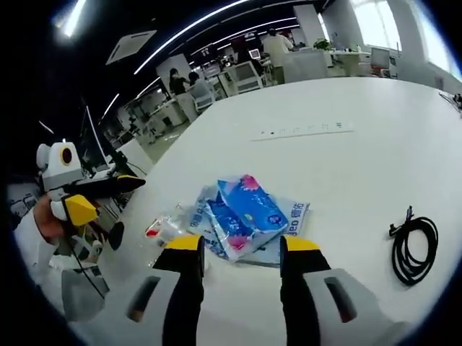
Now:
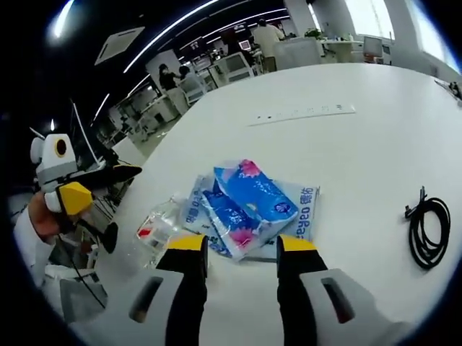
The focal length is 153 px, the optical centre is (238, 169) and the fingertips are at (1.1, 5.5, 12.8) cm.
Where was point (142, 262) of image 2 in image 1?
[148, 260]
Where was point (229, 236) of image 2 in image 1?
[228, 241]
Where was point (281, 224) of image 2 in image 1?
[272, 233]
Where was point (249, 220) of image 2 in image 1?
[244, 229]
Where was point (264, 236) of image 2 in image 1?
[257, 242]
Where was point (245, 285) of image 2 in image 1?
[238, 284]
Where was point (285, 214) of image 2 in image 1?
[276, 225]
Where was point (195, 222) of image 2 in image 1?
[199, 227]
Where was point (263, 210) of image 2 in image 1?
[258, 221]
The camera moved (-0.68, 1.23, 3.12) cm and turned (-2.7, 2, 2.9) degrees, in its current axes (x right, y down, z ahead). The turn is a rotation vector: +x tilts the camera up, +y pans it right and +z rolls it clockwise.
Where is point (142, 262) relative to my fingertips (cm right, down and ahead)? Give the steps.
Match in image 1: (148, 260)
Lens distortion: too large to triangulate
Depth by eye ~ 20.3 cm
Right of the camera ~ -18.0 cm
Down from the camera ~ 17.6 cm
From the fingertips = (right, down, depth) - fingertips = (-18.0, 17.6, 20.3) - (1.1, 5.5, 12.8) = (-19.1, 12.1, 7.5) cm
Would the fingertips close on that exact spot? no
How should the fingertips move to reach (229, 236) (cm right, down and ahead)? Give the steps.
Match in image 1: (228, 241)
Lens distortion: small
With the camera's turn undone = (228, 241) rotated by (2.7, -2, -2.9) degrees = (226, 233)
Disparity in x = 226 - 229 = -3 px, too small to triangulate
Depth by eye ~ 19.1 cm
Right of the camera ~ -1.1 cm
Down from the camera ~ 9.0 cm
From the fingertips = (right, down, depth) - fingertips = (-1.1, 9.0, 19.1) - (1.1, 5.5, 12.8) = (-2.2, 3.5, 6.3) cm
Would the fingertips close on that exact spot? no
